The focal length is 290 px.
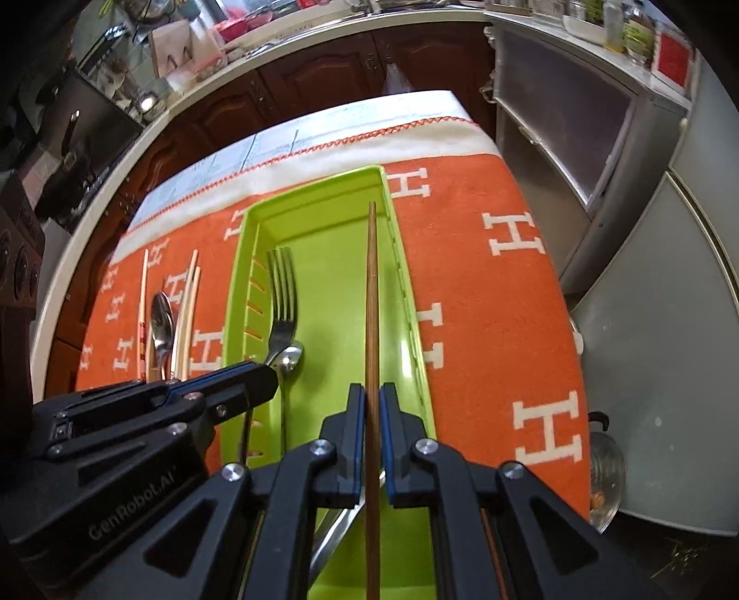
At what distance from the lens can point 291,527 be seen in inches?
1.92

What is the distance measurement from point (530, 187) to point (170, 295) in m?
0.906

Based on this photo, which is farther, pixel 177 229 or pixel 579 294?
pixel 579 294

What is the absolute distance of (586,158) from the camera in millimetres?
384

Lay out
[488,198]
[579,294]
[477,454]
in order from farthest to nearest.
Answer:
[579,294]
[488,198]
[477,454]

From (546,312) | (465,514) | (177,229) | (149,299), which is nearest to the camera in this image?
(465,514)

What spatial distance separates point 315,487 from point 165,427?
4.8cm

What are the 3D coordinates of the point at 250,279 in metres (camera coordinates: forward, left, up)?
(0.197, 0.091, 0.029)

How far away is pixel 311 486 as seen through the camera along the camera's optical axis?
2.59 inches

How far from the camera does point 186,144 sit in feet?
2.327

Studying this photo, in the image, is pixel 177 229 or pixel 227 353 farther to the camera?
pixel 177 229

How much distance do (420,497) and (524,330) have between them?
0.139 metres

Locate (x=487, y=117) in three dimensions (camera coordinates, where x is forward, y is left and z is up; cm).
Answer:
(76.9, -41.5, 71.9)

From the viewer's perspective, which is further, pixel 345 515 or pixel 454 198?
pixel 454 198

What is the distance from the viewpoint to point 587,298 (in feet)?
1.823

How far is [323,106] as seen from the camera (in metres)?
0.732

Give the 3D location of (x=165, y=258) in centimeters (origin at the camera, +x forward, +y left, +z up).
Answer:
(30.1, 27.6, 7.9)

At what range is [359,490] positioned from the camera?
0.069m

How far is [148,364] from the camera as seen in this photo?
228 mm

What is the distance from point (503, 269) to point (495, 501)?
16.4 cm

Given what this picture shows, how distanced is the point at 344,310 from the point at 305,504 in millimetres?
153

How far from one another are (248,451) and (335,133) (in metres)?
0.372

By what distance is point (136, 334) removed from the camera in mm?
261
